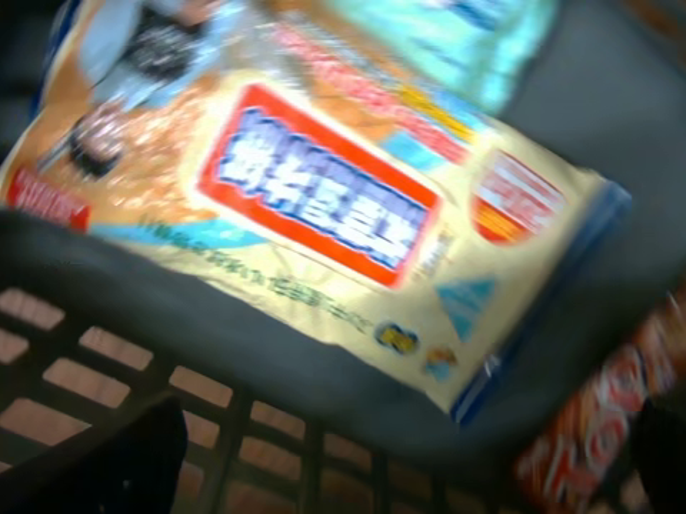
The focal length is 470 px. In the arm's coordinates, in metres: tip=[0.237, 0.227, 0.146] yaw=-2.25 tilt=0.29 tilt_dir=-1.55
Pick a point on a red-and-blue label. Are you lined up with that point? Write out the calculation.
Red-and-blue label: at (316, 227)
Spot straight below the gripper: (352, 279)
Gap right in the picture ≈ -0.013 m
Gap up in the picture ≈ 0.022 m
Picture right, in the arm's axes = (cos(yaw), sin(yaw)) = (cos(-2.25), sin(-2.25)) = (-0.628, -0.778)
Picture up, in the arm's axes = (-sin(yaw), cos(yaw)) = (0.778, -0.628)
Move = gap right × picture right + gap up × picture up = -0.013 × (-0.628, -0.778) + 0.022 × (0.778, -0.628) = (0.025, -0.004) m
Goal = tip + move = (0.237, 0.227) + (0.025, -0.004) = (0.262, 0.223) m
Distance to move = √(0.025² + (-0.004)²) = 0.025 m
Lined up (within 0.02 m)? 0.025 ≥ 0.02, so no
